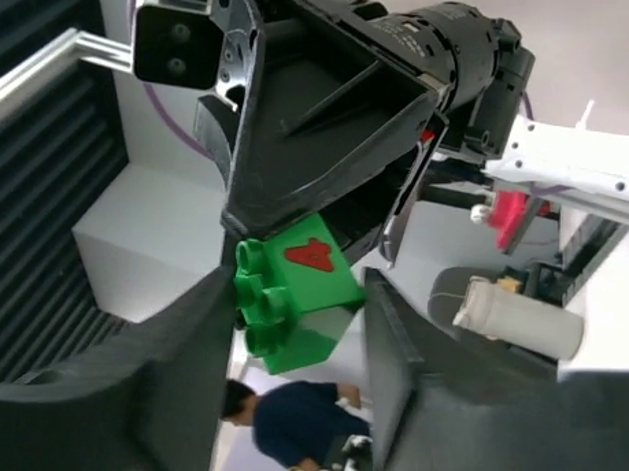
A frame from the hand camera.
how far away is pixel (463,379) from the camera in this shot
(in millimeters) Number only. 74
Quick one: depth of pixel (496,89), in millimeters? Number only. 313
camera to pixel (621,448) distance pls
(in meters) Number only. 0.032
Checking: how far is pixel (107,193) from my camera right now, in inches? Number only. 135.4
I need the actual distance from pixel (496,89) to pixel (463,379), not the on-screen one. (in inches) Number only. 10.8
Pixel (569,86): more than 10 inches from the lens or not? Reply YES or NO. YES
